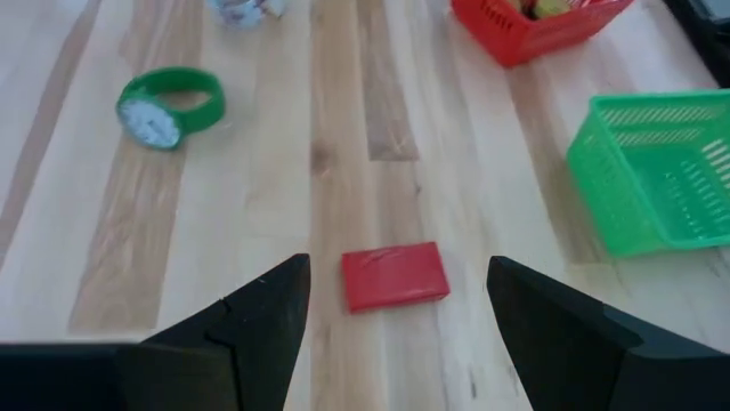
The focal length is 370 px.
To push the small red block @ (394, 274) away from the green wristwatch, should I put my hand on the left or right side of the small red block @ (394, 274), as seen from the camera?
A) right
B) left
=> B) left
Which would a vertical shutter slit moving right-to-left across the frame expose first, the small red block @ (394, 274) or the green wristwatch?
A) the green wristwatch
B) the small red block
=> B) the small red block
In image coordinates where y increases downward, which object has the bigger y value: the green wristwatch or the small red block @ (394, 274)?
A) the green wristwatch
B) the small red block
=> B) the small red block
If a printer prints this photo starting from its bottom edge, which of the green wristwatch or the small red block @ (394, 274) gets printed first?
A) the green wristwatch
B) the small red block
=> B) the small red block
